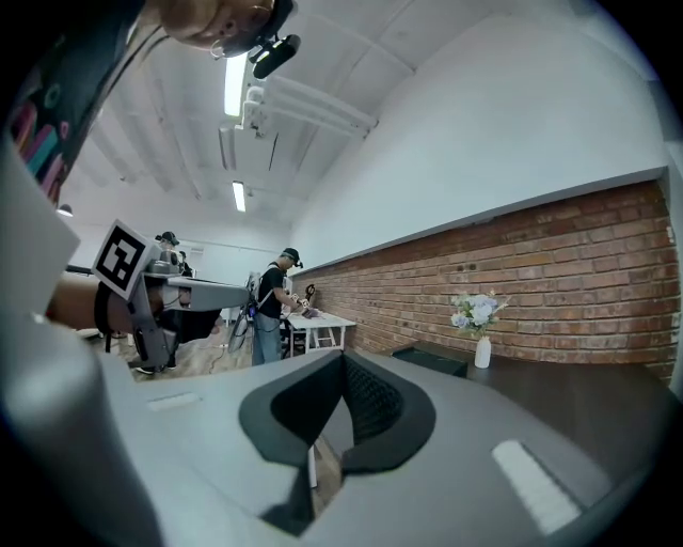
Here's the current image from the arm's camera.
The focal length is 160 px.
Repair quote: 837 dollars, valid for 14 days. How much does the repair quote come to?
The repair quote comes to 837 dollars.
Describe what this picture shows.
A wide, fisheye view from a gripper shows its dark jaws in front, a room with a brick and white wall, a vase of flowers on a dark surface, and people wearing headgear, one of them working at a white table.
In this picture, how far from the camera is the box at (432, 361)?
0.466 metres
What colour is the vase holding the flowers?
The vase is white.
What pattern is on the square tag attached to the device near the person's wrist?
A black and white blocky marker pattern
